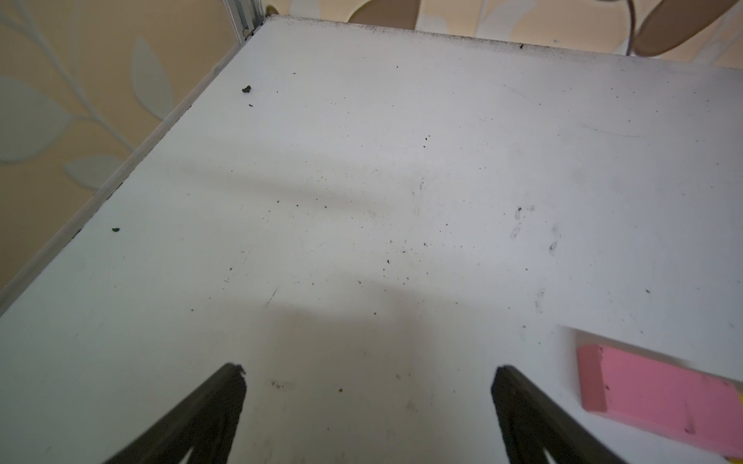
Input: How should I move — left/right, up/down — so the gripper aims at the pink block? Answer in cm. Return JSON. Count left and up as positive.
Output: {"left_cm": -13.2, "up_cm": -2.9}
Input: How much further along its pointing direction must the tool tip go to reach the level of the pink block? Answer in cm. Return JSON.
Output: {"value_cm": 1.1}
